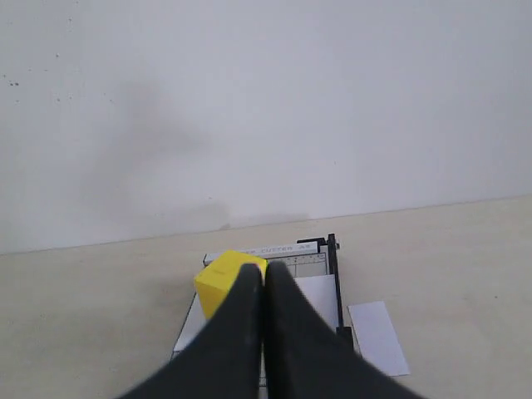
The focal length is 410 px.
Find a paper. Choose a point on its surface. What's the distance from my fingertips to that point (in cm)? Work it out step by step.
Where the fingertips would meet: pixel (263, 290), depth: about 12.0 cm
Paper: pixel (376, 334), depth: about 45.7 cm
Ahead = object depth - fingertip depth = 45.7 - 12.0 = 33.7 cm
Right of the fingertips: about 12.4 cm
Down from the fingertips: about 13.8 cm
Distance = sqrt(ahead^2 + right^2 + down^2) = sqrt(33.7^2 + 12.4^2 + 13.8^2) = 38.5 cm
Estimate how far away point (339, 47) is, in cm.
57.9
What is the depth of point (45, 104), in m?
0.67
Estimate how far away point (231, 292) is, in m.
0.10
